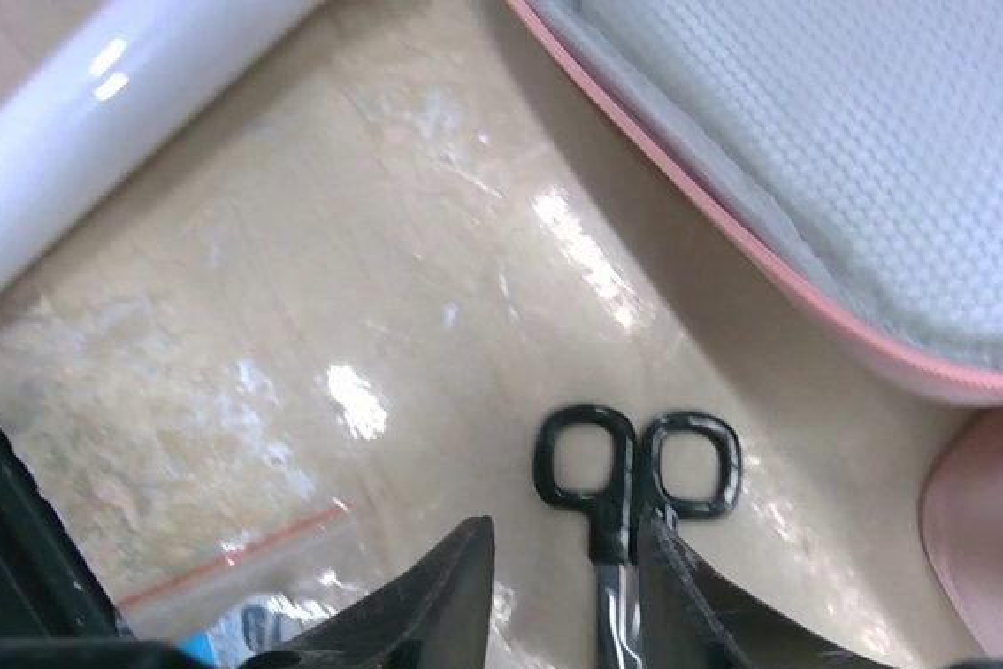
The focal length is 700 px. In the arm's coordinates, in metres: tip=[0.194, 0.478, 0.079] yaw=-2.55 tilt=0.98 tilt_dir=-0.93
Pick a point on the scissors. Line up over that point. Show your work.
Scissors: pixel (634, 494)
Going straight down, the gripper lands at: (577, 514)
Offset right in the image ≈ 0.017 m
Offset up in the image ≈ 0.006 m
Image right, in the arm's axes = (cos(yaw), sin(yaw)) = (cos(-2.55), sin(-2.55)) = (-0.830, -0.558)
Image up, in the arm's axes = (-sin(yaw), cos(yaw)) = (0.558, -0.830)
Move = offset right × image right + offset up × image up = 0.017 × (-0.830, -0.558) + 0.006 × (0.558, -0.830) = (-0.011, -0.014) m
New position = tip + move = (0.194, 0.478) + (-0.011, -0.014) = (0.183, 0.464) m
Length of the move = √((-0.011)² + (-0.014)²) = 0.018 m
Lined up before the move (within 0.02 m)? 0.018 < 0.02, so yes
